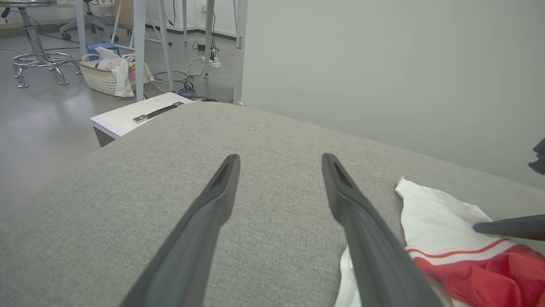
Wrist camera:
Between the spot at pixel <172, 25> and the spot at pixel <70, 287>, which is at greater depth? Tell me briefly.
Farther: the spot at pixel <172, 25>
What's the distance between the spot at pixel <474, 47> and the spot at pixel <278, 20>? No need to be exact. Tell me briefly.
roughly 47 cm
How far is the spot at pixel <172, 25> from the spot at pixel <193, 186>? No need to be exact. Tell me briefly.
Approximately 284 cm.
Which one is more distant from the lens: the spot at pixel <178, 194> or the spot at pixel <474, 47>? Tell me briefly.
The spot at pixel <474, 47> is farther.
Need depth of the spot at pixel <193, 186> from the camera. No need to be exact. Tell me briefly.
About 25 cm.
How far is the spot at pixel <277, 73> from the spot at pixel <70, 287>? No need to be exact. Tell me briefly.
That's roughly 62 cm.
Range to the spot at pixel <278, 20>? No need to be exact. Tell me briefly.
About 57 cm.
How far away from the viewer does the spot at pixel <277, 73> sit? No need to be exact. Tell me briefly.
It's roughly 65 cm from the lens.
